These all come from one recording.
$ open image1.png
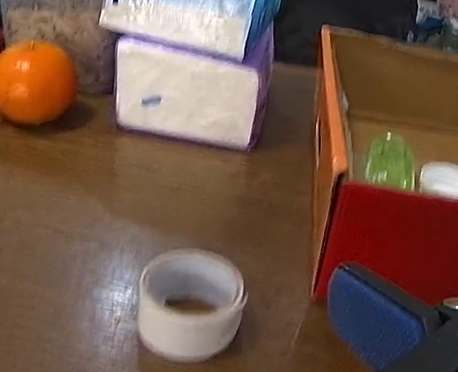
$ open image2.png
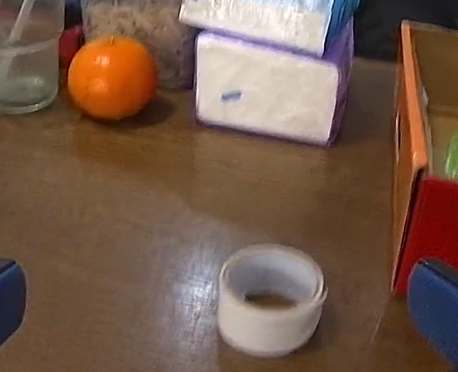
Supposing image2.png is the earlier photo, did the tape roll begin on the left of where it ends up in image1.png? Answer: no
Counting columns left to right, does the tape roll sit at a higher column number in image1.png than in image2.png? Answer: no
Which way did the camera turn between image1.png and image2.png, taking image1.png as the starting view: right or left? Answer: left
